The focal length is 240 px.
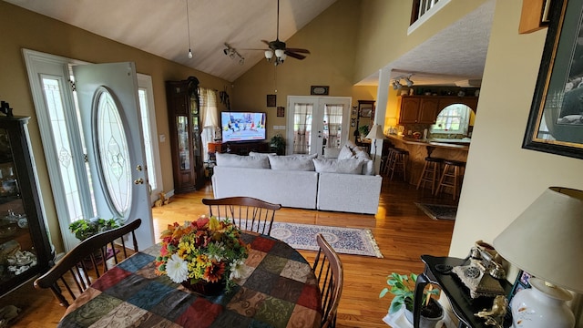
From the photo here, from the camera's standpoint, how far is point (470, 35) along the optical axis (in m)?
2.20

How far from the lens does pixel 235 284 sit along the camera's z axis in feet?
3.73

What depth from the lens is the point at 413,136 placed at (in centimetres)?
706

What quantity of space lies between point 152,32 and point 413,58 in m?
3.49

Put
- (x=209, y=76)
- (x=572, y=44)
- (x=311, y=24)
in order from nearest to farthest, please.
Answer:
(x=572, y=44)
(x=209, y=76)
(x=311, y=24)

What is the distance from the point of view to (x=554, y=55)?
0.98 m

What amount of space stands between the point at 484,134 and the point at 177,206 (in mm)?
3977

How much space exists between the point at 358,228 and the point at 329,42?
17.7 feet

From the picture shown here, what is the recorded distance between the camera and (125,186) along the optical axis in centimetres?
241

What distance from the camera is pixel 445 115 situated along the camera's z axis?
7688 millimetres

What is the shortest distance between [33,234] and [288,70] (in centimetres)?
629

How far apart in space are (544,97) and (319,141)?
6.28 metres

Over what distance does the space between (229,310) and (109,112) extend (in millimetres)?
2255

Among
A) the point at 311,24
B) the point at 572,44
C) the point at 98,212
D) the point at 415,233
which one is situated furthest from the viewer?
the point at 311,24

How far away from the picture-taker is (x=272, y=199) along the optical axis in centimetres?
384

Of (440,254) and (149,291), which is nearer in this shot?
(149,291)

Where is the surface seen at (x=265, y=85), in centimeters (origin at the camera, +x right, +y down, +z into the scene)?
(-77, -233, 700)

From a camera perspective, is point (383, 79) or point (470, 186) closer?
point (470, 186)

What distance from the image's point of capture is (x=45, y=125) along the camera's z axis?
2.14m

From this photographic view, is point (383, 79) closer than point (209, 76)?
Yes

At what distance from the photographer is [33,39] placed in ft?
6.60

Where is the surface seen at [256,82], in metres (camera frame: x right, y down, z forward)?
(-1.04, -2.41, 7.00)

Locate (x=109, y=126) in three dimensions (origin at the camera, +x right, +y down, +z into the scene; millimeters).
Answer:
(-1774, -369, 2314)
